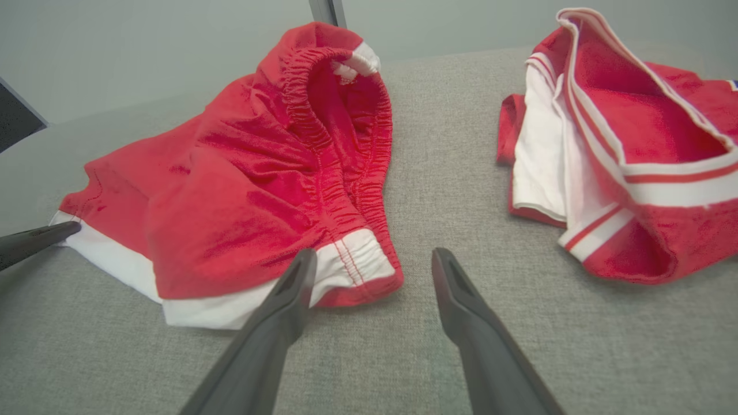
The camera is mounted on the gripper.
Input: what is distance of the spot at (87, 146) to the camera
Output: 340 millimeters from the camera.
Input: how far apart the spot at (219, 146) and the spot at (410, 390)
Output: About 172 millimeters.
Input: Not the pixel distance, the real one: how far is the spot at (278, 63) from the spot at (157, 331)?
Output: Around 176 millimeters.
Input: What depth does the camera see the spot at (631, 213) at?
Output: Looks like 125 millimeters.
